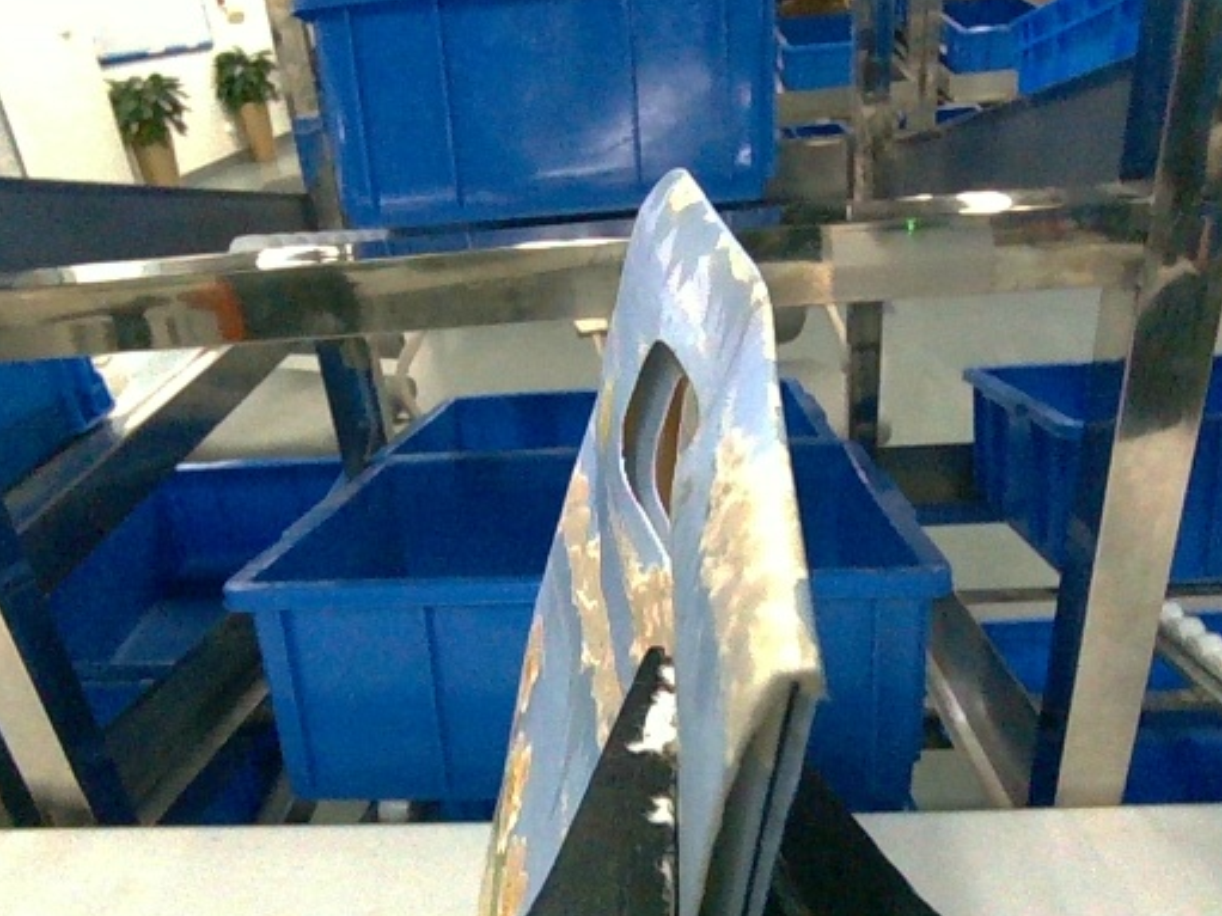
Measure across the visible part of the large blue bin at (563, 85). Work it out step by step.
Physical size ≈ 32.4 cm
Opposite edges: (323, 107), (773, 67)
Apparent size = sqrt((773 - 323)^2 + (107 - 67)^2) = 452 px
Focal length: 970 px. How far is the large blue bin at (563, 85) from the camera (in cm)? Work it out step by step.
Distance = focal length * physical size / apparent size = 970 * 32.4 / 452 = 69.5 cm
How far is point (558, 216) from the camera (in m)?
0.722
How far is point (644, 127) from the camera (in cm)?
68.9
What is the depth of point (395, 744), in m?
0.655
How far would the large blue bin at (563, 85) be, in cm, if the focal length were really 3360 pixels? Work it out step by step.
Distance = focal length * physical size / apparent size = 3360 * 32.4 / 452 = 240.8 cm
